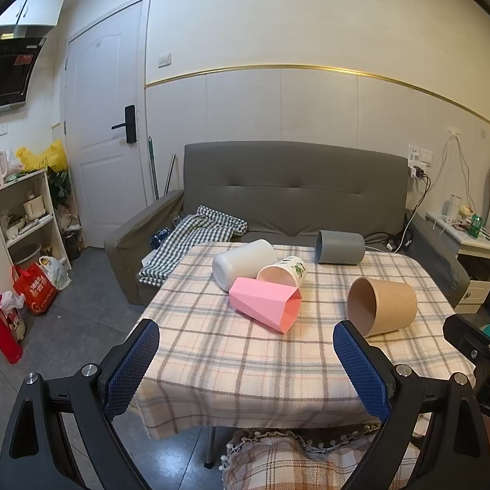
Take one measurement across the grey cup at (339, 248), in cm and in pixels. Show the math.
Physical size: about 7.1 cm
Edges: (339, 264), (340, 231)
Apparent size = sqrt((340 - 339)^2 + (264 - 231)^2) = 33 px
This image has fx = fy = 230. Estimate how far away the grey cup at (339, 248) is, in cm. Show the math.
Distance from the camera = focal length * physical size / apparent size = 230 * 7.1 / 33 = 49.5 cm
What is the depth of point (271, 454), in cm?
23.6
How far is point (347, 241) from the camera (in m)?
0.46
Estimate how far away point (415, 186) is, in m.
0.99
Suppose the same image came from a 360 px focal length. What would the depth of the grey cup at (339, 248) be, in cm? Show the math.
Distance from the camera = focal length * physical size / apparent size = 360 * 7.1 / 33 = 77.5 cm
